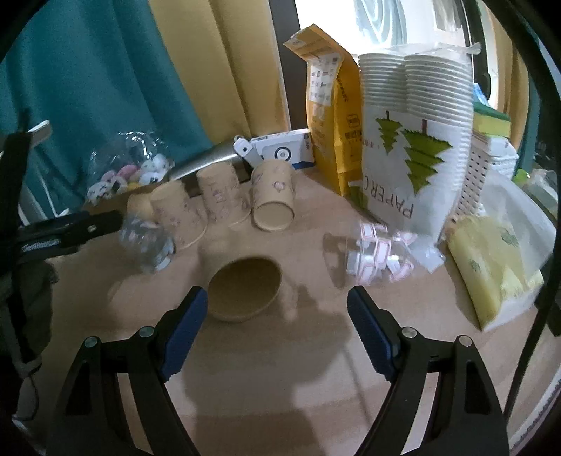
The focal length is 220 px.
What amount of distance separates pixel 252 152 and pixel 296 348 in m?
0.32

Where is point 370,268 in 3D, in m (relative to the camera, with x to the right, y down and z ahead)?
(0.076, 0.031, 0.164)

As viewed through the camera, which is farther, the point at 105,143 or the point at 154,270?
the point at 105,143

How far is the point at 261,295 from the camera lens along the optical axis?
19.7 centimetres

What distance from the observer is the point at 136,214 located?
1.023 feet

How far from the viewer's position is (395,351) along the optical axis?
0.205 ft

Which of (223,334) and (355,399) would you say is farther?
(223,334)

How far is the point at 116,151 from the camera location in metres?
0.36

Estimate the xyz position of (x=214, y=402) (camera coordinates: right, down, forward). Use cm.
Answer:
(-5.3, 14.5, 13.5)

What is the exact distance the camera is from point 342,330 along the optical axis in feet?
0.57

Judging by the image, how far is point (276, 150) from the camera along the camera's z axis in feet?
1.32

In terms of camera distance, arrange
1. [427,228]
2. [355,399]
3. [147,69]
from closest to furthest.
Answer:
1. [355,399]
2. [427,228]
3. [147,69]

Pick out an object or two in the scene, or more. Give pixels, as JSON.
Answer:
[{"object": "upright paper cup", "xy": [244, 289]}]

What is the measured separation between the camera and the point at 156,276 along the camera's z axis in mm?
260

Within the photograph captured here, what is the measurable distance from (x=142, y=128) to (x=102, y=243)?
0.27 metres

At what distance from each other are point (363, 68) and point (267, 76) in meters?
0.20

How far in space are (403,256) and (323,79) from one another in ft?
0.88

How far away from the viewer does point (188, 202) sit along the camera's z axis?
0.29 metres
